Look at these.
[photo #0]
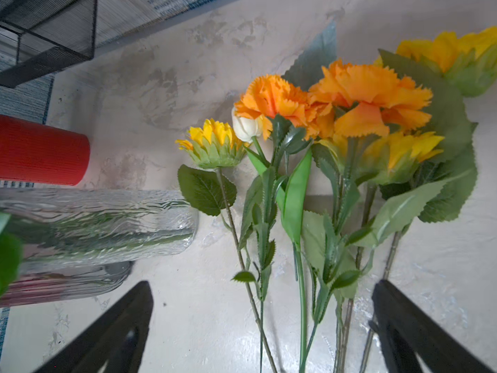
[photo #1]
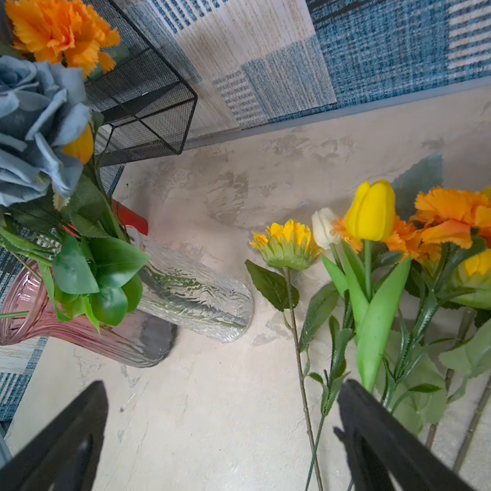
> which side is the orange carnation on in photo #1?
right
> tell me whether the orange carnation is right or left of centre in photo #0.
right
